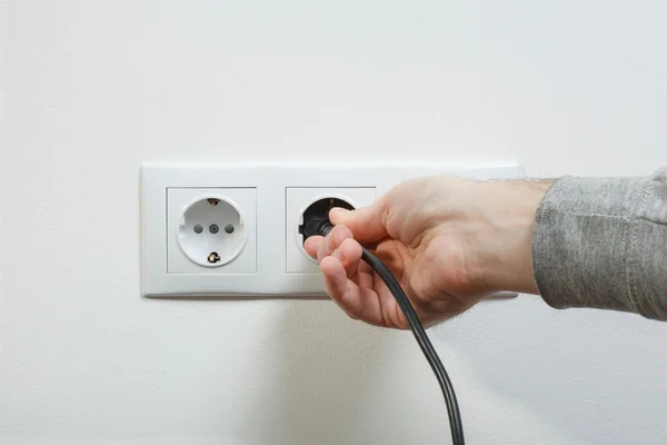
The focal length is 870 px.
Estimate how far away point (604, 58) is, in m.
0.52
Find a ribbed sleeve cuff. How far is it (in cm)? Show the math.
Position in the image: (586, 243)
Opposite edges: (579, 306), (594, 178)
Size in the image = √((594 - 579)² + (306 - 178)²) = 129 px
Real size ≈ 6.5 cm
Distance = focal length × real size / size in the image = 870 × 6.5 / 129 = 43.8 cm
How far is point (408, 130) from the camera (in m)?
0.53
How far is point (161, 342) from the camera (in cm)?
53.2
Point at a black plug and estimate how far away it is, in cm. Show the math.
Position in the image: (320, 217)
Opposite edges: (301, 234), (341, 199)
Size in the image = √((341 - 301)² + (234 - 199)²) = 53 px
Real size ≈ 3.2 cm
Distance = focal length × real size / size in the image = 870 × 3.2 / 53 = 52.5 cm
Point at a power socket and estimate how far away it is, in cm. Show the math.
Position in the image: (211, 230)
Opposite edges: (167, 228), (255, 233)
Size in the image = √((255 - 167)² + (233 - 228)²) = 88 px
Real size ≈ 5.3 cm
Distance = focal length × real size / size in the image = 870 × 5.3 / 88 = 52.4 cm
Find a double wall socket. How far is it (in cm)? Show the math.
Position in the image: (255, 223)
Opposite edges: (145, 249), (518, 166)
Size in the image = √((518 - 145)² + (249 - 166)²) = 382 px
Real size ≈ 22.9 cm
Distance = focal length × real size / size in the image = 870 × 22.9 / 382 = 52.2 cm
